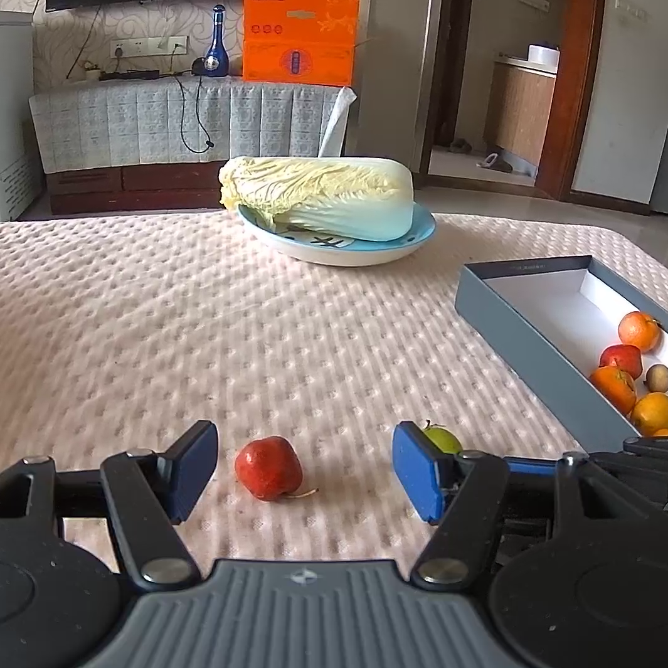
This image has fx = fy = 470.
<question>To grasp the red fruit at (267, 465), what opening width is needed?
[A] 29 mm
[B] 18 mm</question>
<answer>[A] 29 mm</answer>
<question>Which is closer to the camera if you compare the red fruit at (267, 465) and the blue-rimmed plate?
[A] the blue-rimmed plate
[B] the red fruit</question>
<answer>[B] the red fruit</answer>
